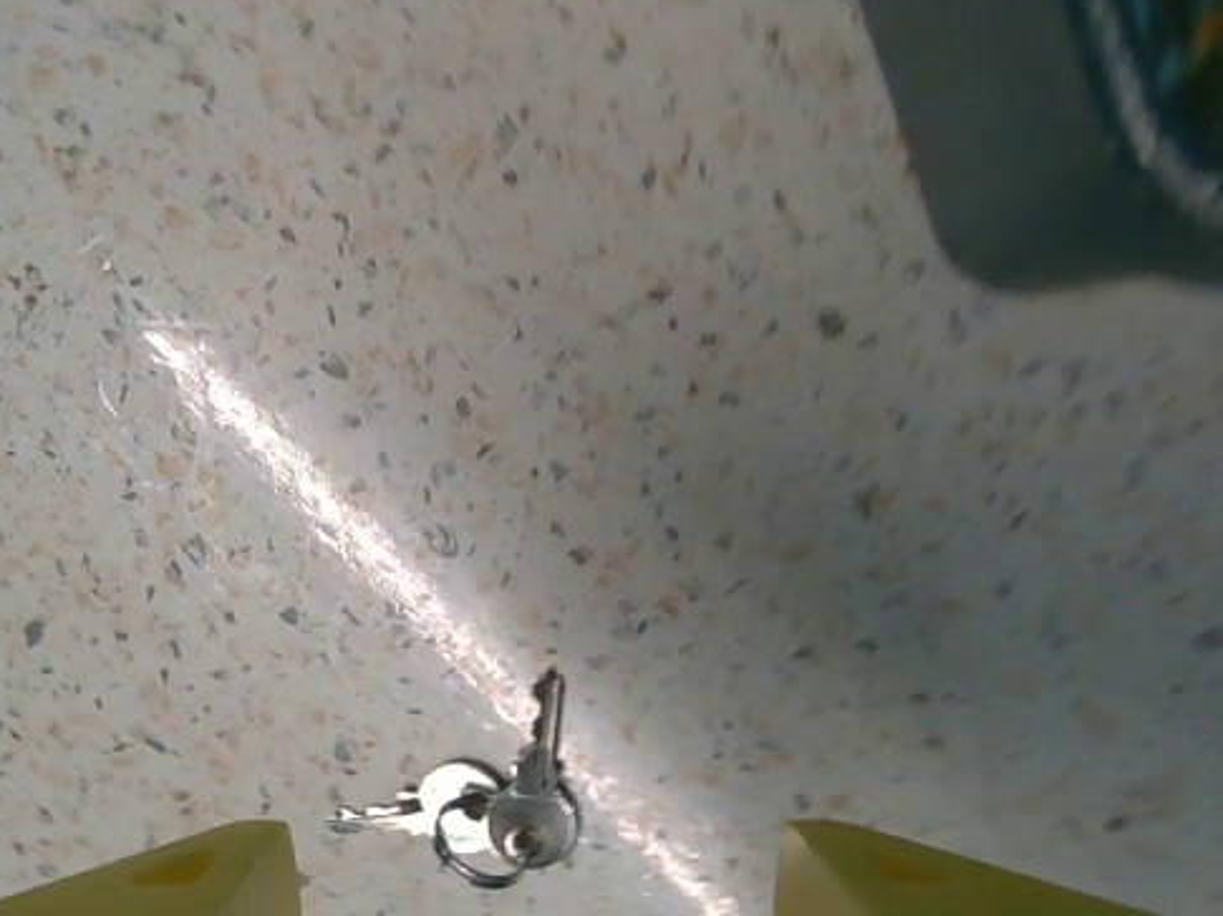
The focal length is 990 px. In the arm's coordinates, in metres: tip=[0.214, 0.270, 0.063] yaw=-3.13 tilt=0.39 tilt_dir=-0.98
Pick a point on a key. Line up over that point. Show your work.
Key: pixel (523, 818)
Spot straight below the gripper: (614, 691)
Error right in the picture ~ -0.014 m
Error up in the picture ~ -0.021 m
Picture right, in the arm's axes = (cos(yaw), sin(yaw)) = (cos(-3.13), sin(-3.13)) = (-1.000, -0.012)
Picture up, in the arm's axes = (-sin(yaw), cos(yaw)) = (0.012, -1.000)
Move = error right * picture right + error up * picture up = -0.014 * (-1.000, -0.012) + (-0.021) * (0.012, -1.000) = (0.014, 0.021) m
Goal = tip + move = (0.214, 0.270) + (0.014, 0.021) = (0.228, 0.291) m
Length of the move = sqrt(0.014**2 + 0.021**2) = 0.025 m
Lined up before moving (within 0.02 m)? 0.025 >= 0.02, so no
